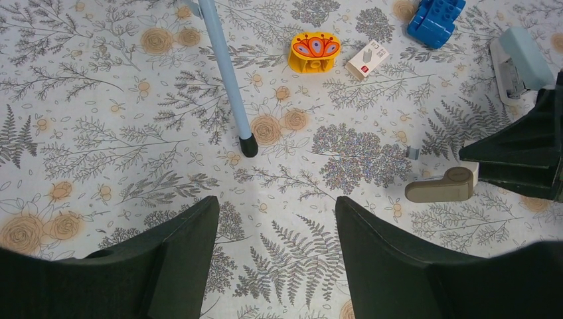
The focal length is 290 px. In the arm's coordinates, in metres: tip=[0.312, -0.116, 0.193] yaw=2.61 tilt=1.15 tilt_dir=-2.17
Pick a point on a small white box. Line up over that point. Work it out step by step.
Small white box: at (370, 56)
Going straight down, the gripper lands at: (259, 222)
Offset right in the picture ≈ 0.140 m
Offset up in the picture ≈ 0.215 m
Picture right, in the arm's axes = (cos(yaw), sin(yaw)) = (cos(2.61), sin(2.61)) = (-0.862, 0.507)
Picture up, in the arm's axes = (-sin(yaw), cos(yaw)) = (-0.507, -0.862)
Move = offset right · picture right + offset up · picture up = 0.140 · (-0.862, 0.507) + 0.215 · (-0.507, -0.862) = (-0.230, -0.114) m
Goal = tip + move = (0.312, -0.116) + (-0.230, -0.114) = (0.082, -0.230) m
Length of the move = √((-0.230)² + (-0.114)²) = 0.257 m
Already lined up (within 0.02 m)? 0.257 ≥ 0.02, so no
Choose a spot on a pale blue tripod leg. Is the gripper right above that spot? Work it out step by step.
Pale blue tripod leg: at (224, 60)
Going straight down, the gripper lands at: (259, 222)
Offset right in the picture ≈ -0.041 m
Offset up in the picture ≈ 0.139 m
Picture right, in the arm's axes = (cos(yaw), sin(yaw)) = (cos(2.61), sin(2.61)) = (-0.862, 0.507)
Picture up, in the arm's axes = (-sin(yaw), cos(yaw)) = (-0.507, -0.862)
Move = offset right · picture right + offset up · picture up = -0.041 · (-0.862, 0.507) + 0.139 · (-0.507, -0.862) = (-0.035, -0.141) m
Goal = tip + move = (0.312, -0.116) + (-0.035, -0.141) = (0.277, -0.257) m
Length of the move = √((-0.035)² + (-0.141)²) = 0.145 m
Lined up (within 0.02 m)? 0.145 ≥ 0.02, so no
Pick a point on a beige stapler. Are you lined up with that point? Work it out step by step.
Beige stapler: at (450, 189)
Going straight down, the gripper lands at: (259, 222)
Offset right in the picture ≈ 0.189 m
Offset up in the picture ≈ 0.029 m
Picture right, in the arm's axes = (cos(yaw), sin(yaw)) = (cos(2.61), sin(2.61)) = (-0.862, 0.507)
Picture up, in the arm's axes = (-sin(yaw), cos(yaw)) = (-0.507, -0.862)
Move = offset right · picture right + offset up · picture up = 0.189 · (-0.862, 0.507) + 0.029 · (-0.507, -0.862) = (-0.178, 0.071) m
Goal = tip + move = (0.312, -0.116) + (-0.178, 0.071) = (0.134, -0.045) m
Length of the move = √((-0.178)² + 0.071²) = 0.192 m
Lined up (within 0.02 m)? 0.192 ≥ 0.02, so no
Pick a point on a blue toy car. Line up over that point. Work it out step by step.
Blue toy car: at (431, 26)
Going straight down, the gripper lands at: (259, 222)
Offset right in the picture ≈ 0.226 m
Offset up in the picture ≈ 0.259 m
Picture right, in the arm's axes = (cos(yaw), sin(yaw)) = (cos(2.61), sin(2.61)) = (-0.862, 0.507)
Picture up, in the arm's axes = (-sin(yaw), cos(yaw)) = (-0.507, -0.862)
Move = offset right · picture right + offset up · picture up = 0.226 · (-0.862, 0.507) + 0.259 · (-0.507, -0.862) = (-0.326, -0.109) m
Goal = tip + move = (0.312, -0.116) + (-0.326, -0.109) = (-0.014, -0.225) m
Length of the move = √((-0.326)² + (-0.109)²) = 0.344 m
Already lined up (within 0.02 m)? 0.344 ≥ 0.02, so no
